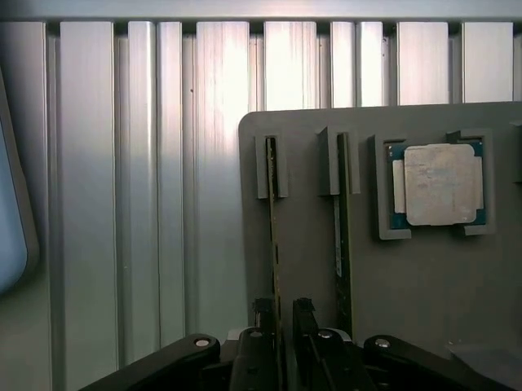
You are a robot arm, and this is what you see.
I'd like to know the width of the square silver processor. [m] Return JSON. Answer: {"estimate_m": 0.043}
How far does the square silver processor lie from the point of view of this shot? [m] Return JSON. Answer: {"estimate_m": 0.170}
